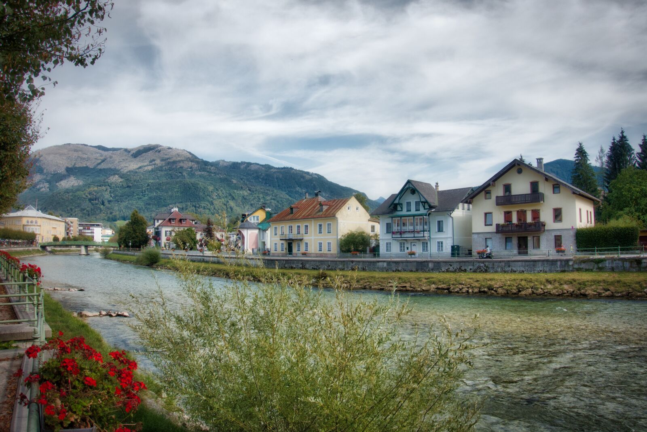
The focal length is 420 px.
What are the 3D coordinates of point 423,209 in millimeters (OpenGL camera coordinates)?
(12654, 764, -52656)

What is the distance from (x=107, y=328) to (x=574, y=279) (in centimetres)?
2878

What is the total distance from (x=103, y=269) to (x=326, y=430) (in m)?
60.2

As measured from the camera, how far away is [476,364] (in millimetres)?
12406

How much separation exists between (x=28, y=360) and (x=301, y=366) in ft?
19.0

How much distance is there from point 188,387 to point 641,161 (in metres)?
86.8

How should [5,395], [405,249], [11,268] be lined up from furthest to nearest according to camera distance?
[405,249] → [11,268] → [5,395]

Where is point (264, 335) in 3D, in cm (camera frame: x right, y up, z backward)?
(-76, -154, -539)

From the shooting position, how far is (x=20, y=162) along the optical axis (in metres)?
21.7

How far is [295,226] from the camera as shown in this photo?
65938 millimetres

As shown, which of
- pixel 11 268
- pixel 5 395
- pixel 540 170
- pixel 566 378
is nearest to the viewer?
pixel 5 395

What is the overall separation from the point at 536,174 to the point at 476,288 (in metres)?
19.3

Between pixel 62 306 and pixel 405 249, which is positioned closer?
pixel 62 306

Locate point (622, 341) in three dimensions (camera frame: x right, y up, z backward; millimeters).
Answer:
(10730, -4492, -14984)

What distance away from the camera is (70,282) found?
38.2m

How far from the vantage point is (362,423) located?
14.8ft

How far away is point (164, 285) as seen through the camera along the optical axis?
34031 millimetres

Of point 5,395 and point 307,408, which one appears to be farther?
point 5,395

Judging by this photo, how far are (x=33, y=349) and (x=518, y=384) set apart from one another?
10772 millimetres

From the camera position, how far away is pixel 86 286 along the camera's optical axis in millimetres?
35031

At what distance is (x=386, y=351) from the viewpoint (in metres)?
4.98

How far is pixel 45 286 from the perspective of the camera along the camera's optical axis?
32281 mm
